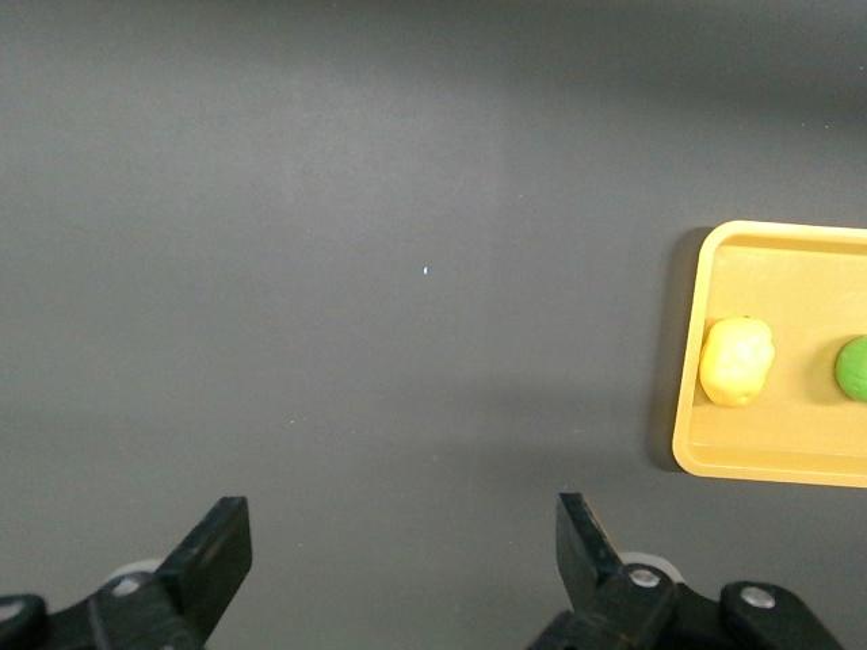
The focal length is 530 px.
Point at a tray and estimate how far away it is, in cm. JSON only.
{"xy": [790, 276], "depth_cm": 53.6}
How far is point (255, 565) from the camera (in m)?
0.587
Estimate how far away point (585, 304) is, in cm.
54.4
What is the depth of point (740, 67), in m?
0.512
